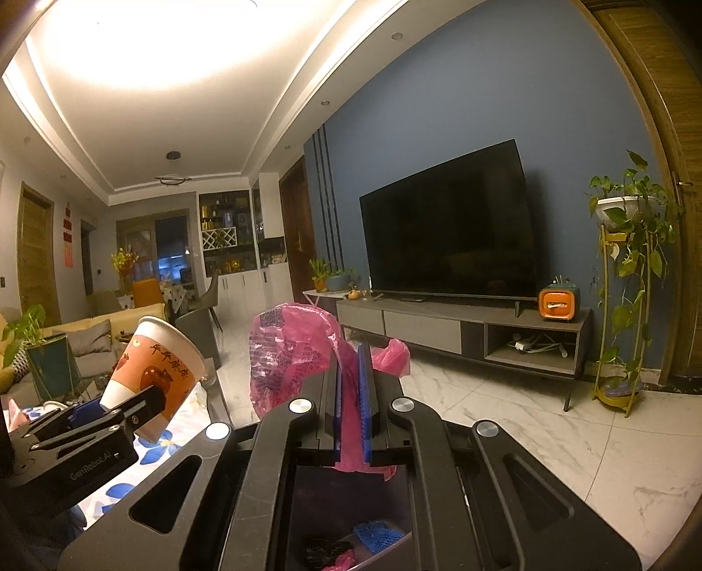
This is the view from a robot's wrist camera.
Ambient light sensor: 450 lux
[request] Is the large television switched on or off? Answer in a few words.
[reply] It looks switched off
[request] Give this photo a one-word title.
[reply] Tidying
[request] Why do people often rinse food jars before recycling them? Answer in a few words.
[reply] To remove leftover food
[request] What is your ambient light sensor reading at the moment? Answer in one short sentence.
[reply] My ambient light sensor reads 450 lux.
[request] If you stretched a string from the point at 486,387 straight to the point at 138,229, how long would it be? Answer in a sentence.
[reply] Taking depth into account, the point at 486,387 and the point at 138,229 are 533 centimetres apart.
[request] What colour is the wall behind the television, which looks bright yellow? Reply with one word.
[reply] Blue
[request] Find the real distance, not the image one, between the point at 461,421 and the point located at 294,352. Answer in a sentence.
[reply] The straight-line distance between the point at 461,421 and the point located at 294,352 is 113 centimetres.
